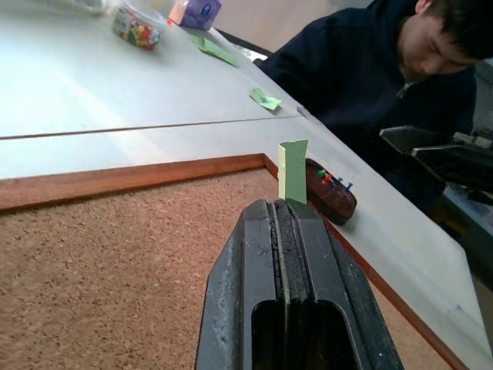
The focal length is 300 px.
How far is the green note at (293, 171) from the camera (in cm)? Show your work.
Physical span ≈ 1.1 cm
Edges: (278, 171), (305, 171)
Apparent span = 305 − 278 = 27 px
Distance from the camera = focal length × physical span ÷ apparent span = 300 × 1.1 ÷ 27 = 12.2 cm
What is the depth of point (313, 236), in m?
0.072
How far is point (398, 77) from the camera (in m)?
0.741
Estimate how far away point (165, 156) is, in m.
0.250
